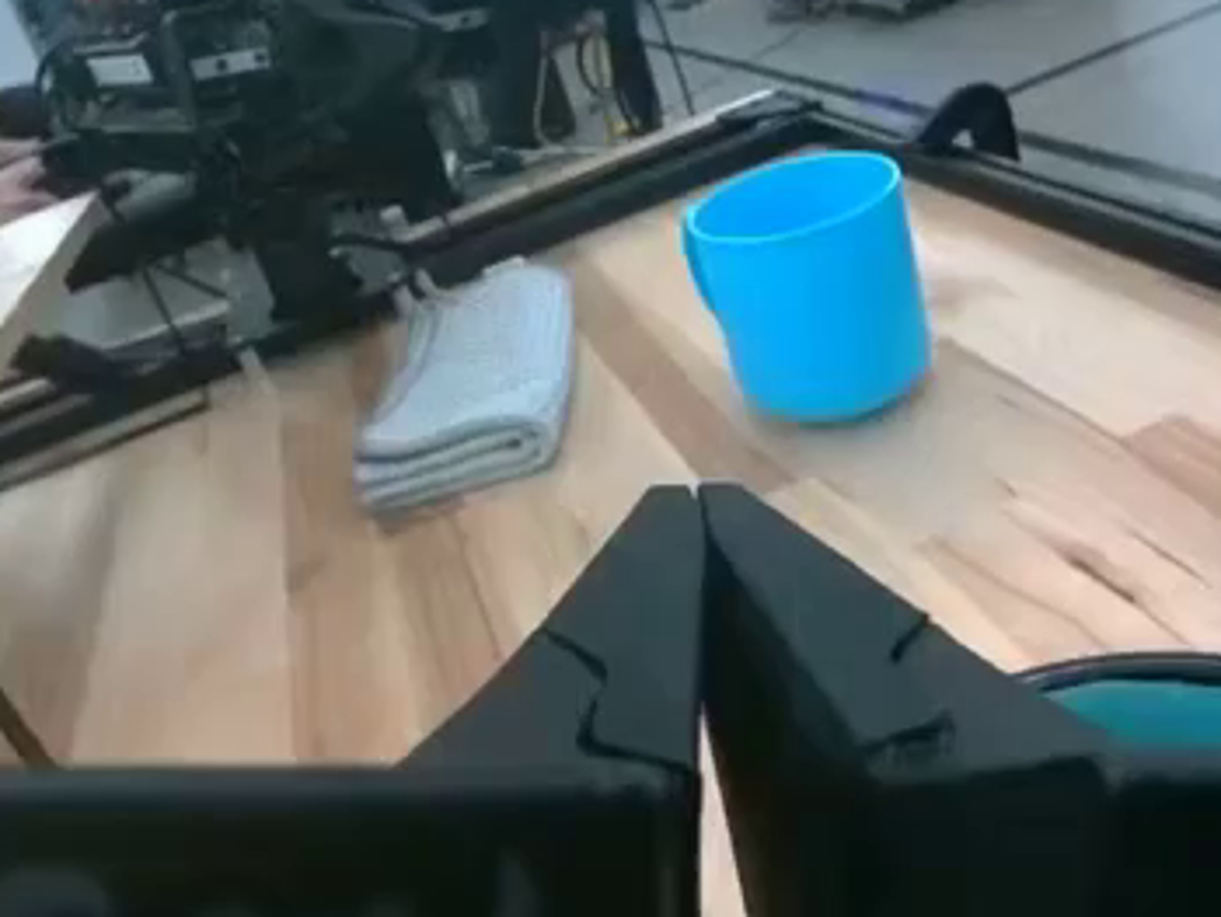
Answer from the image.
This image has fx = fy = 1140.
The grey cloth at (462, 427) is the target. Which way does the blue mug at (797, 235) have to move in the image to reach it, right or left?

Left.

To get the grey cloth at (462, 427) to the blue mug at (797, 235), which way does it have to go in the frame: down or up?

Up.

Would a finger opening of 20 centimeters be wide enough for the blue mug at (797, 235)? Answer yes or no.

Yes.

